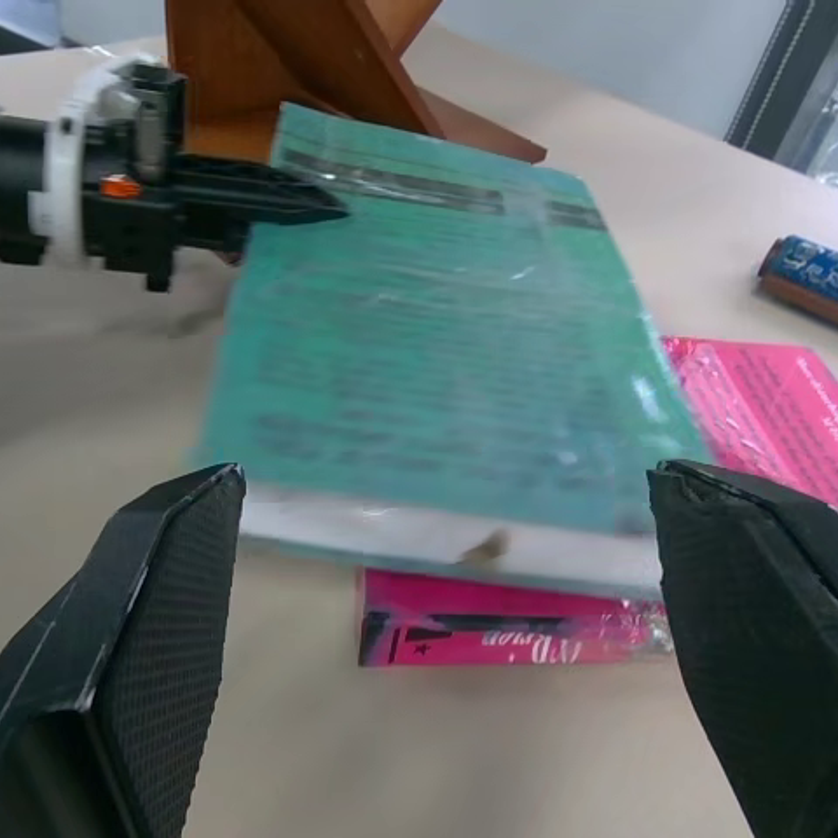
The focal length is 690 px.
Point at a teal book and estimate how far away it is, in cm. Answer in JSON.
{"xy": [447, 388], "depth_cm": 20.9}
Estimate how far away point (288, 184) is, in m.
0.269
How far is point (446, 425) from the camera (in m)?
0.197
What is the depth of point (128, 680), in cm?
6.1
